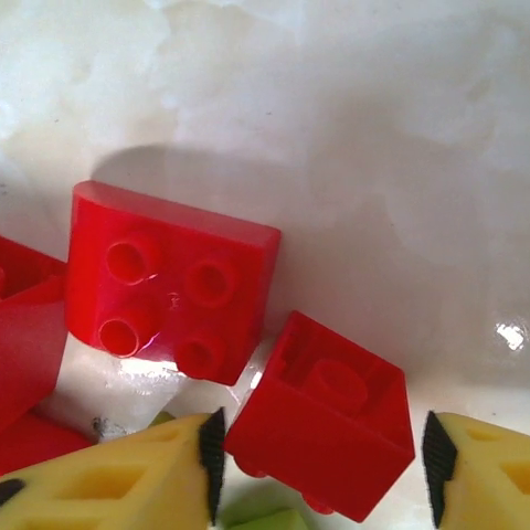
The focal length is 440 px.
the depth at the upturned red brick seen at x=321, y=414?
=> Estimated at 8 centimetres.
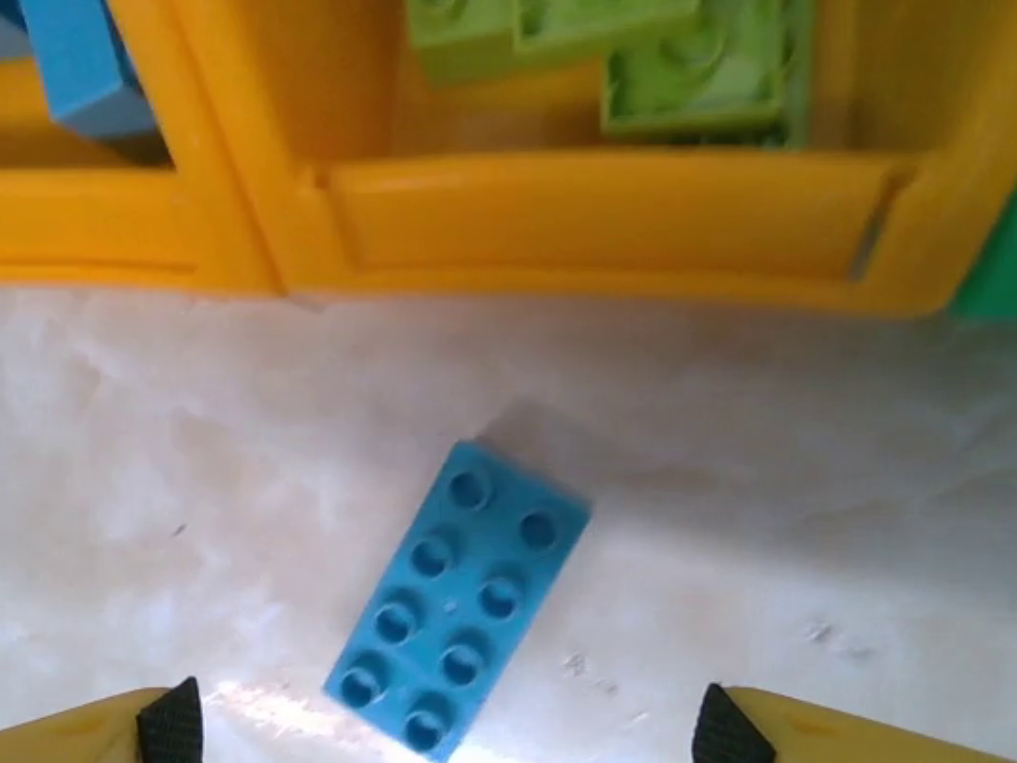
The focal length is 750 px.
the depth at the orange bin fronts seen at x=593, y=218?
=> Estimated at 12 centimetres.
